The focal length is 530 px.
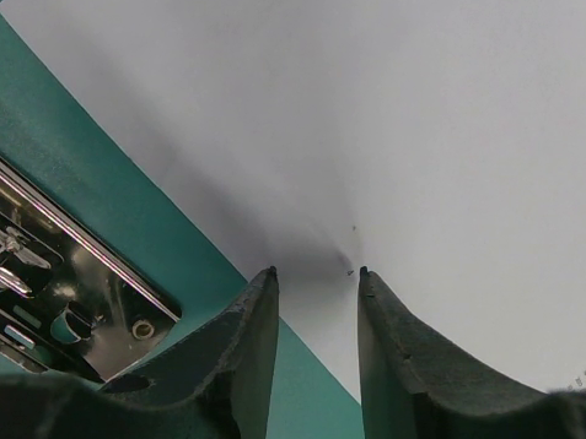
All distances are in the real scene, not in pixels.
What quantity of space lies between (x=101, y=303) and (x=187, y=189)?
3.7 centimetres

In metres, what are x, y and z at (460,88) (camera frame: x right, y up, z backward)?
(0.048, 0.037, -0.148)

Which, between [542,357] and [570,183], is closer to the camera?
[570,183]

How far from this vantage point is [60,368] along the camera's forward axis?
14.1 cm

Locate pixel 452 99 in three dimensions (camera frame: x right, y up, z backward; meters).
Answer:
(0.046, 0.034, -0.149)

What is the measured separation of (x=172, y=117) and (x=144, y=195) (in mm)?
21

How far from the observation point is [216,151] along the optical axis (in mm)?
136

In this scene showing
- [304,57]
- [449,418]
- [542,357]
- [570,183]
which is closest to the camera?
[449,418]

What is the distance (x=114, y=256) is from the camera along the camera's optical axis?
0.450 feet

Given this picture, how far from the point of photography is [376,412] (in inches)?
3.86

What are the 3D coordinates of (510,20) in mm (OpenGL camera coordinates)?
(61, 56, -145)

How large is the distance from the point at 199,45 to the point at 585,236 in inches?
5.60

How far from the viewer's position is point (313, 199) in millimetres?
147

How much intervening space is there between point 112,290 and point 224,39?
6.9 centimetres

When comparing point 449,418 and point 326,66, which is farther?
point 326,66

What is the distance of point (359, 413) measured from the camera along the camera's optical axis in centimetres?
17.6

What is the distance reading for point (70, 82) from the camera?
0.400 feet

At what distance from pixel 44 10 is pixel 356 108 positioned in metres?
0.08

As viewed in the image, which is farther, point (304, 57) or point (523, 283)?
point (523, 283)

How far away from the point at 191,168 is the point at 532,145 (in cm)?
10.4

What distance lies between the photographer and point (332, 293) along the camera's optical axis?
0.520 feet

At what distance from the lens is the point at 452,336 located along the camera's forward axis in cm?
17.7

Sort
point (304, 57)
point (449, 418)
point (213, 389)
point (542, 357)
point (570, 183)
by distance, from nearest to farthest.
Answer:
point (449, 418), point (213, 389), point (304, 57), point (570, 183), point (542, 357)
